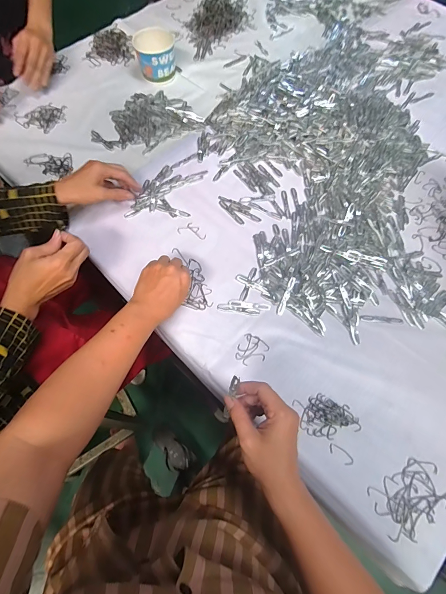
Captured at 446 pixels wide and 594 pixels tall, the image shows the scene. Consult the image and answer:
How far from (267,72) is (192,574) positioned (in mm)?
939

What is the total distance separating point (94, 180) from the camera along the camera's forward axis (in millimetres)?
535

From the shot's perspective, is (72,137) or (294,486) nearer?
(294,486)

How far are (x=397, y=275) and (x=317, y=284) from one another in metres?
0.15

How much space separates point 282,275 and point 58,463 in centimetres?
41.2

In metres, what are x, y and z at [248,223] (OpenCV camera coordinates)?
(0.048, -0.139, 0.603)

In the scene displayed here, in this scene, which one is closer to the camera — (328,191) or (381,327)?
(381,327)

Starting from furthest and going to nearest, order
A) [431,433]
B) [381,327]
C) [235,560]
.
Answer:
[381,327] > [431,433] > [235,560]

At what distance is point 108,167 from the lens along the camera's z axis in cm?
55.1

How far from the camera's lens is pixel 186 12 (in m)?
0.90

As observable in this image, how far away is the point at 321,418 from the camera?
1.525 ft

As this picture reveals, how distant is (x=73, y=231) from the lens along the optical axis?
1.924 feet

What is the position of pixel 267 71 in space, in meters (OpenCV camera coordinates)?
(0.108, -0.549, 0.774)

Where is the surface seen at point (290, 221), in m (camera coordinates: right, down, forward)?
(0.128, -0.144, 0.608)

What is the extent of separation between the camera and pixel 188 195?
627mm

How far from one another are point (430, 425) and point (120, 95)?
2.934 ft

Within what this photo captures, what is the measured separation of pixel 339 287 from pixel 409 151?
0.38m

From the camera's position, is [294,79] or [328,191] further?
[294,79]

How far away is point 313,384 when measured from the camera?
487 mm

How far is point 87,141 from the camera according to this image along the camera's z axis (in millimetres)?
685

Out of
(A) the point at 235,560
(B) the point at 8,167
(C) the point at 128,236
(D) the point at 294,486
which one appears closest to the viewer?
(D) the point at 294,486

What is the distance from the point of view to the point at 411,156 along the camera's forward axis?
67.6 centimetres

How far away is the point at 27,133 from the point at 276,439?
2.598ft
